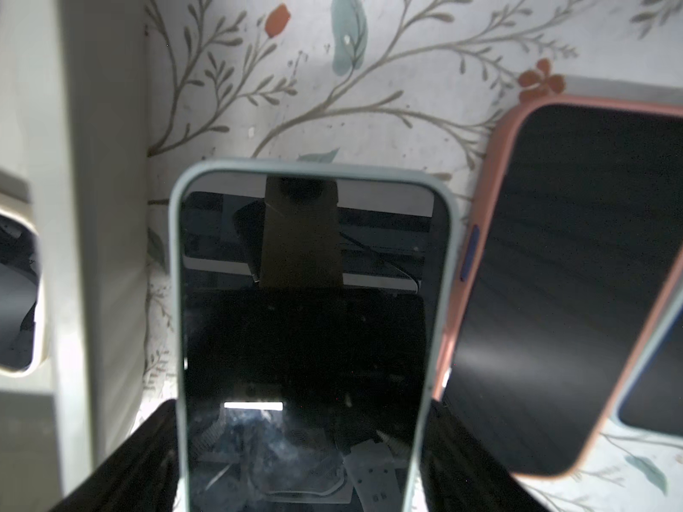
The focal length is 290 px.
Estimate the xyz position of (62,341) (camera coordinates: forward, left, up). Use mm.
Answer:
(65, 72, -21)

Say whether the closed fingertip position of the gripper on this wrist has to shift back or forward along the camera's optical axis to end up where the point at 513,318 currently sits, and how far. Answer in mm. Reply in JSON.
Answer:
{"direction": "forward", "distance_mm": 31}

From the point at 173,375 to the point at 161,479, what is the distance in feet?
0.257

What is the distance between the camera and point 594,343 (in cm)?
13.2

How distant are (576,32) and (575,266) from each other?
7.5 cm

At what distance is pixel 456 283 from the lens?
0.125m

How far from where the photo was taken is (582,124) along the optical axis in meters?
0.106

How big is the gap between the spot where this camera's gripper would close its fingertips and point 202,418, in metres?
0.033

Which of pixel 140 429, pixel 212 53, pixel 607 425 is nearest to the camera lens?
pixel 140 429

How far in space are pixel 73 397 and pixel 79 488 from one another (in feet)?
0.112

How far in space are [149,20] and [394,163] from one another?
0.098 metres

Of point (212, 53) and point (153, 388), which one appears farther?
point (153, 388)

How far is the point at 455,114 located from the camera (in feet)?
0.359

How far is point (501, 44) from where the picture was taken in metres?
0.104

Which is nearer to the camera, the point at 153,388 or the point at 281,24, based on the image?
the point at 281,24

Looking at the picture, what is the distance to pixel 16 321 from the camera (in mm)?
108

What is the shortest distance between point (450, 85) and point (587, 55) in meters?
0.044

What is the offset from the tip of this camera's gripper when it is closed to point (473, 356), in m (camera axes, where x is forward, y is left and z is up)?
(0.036, -0.067, 0.010)

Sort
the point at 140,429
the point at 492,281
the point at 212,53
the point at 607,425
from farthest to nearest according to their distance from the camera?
the point at 607,425 → the point at 492,281 → the point at 212,53 → the point at 140,429

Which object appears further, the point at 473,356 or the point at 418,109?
the point at 473,356

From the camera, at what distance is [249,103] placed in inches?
3.97

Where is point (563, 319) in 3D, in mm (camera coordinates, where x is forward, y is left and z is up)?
(128, -87, -23)

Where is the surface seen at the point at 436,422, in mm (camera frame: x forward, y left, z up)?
(88, -27, -45)

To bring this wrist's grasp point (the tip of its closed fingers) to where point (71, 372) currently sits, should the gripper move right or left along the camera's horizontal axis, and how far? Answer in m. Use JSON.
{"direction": "left", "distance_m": 0.060}

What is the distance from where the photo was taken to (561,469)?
0.501 feet

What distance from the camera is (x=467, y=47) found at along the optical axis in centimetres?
10.3

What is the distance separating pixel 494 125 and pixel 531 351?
0.087 metres
